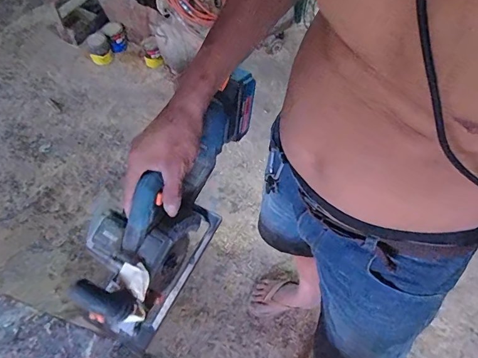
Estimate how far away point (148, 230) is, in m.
0.494
